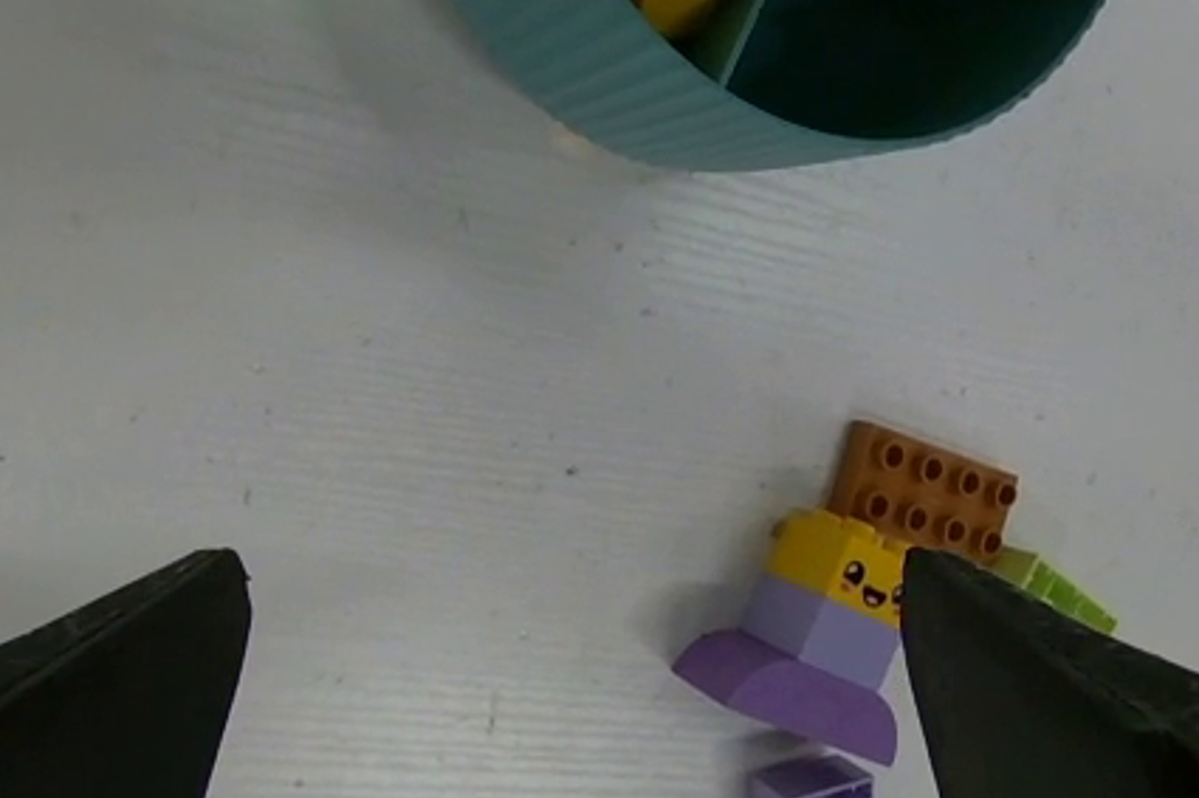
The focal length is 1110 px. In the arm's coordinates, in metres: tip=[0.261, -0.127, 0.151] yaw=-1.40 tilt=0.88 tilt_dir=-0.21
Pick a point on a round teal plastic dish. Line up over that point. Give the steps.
Round teal plastic dish: pixel (898, 43)
Going straight down, the gripper lands at: (353, 471)
Error right in the image ~ 0.131 m
Error up in the image ~ 0.108 m
Image right, in the arm's axes = (cos(yaw), sin(yaw)) = (cos(-1.40), sin(-1.40)) = (0.170, -0.985)
Image up, in the arm's axes = (-sin(yaw), cos(yaw)) = (0.985, 0.170)
Move = error right * image right + error up * image up = 0.131 * (0.170, -0.985) + 0.108 * (0.985, 0.170) = (0.129, -0.111) m
Goal = tip + move = (0.261, -0.127) + (0.129, -0.111) = (0.390, -0.238) m
Length of the move = sqrt(0.129**2 + (-0.111)**2) = 0.170 m
Lined up to begin with (within 0.02 m)? 0.170 >= 0.02, so no
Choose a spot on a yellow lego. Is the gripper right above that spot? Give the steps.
Yellow lego: pixel (836, 556)
Going straight down, the gripper lands at: (353, 471)
Error right in the image ~ 0.126 m
Error up in the image ~ -0.028 m
Image right, in the arm's axes = (cos(yaw), sin(yaw)) = (cos(-1.40), sin(-1.40)) = (0.170, -0.985)
Image up, in the arm's axes = (-sin(yaw), cos(yaw)) = (0.985, 0.170)
Move = error right * image right + error up * image up = 0.126 * (0.170, -0.985) + (-0.028) * (0.985, 0.170) = (-0.006, -0.129) m
Goal = tip + move = (0.261, -0.127) + (-0.006, -0.129) = (0.255, -0.256) m
Length of the move = sqrt((-0.006)**2 + (-0.129)**2) = 0.129 m
Lined up (within 0.02 m)? 0.129 >= 0.02, so no
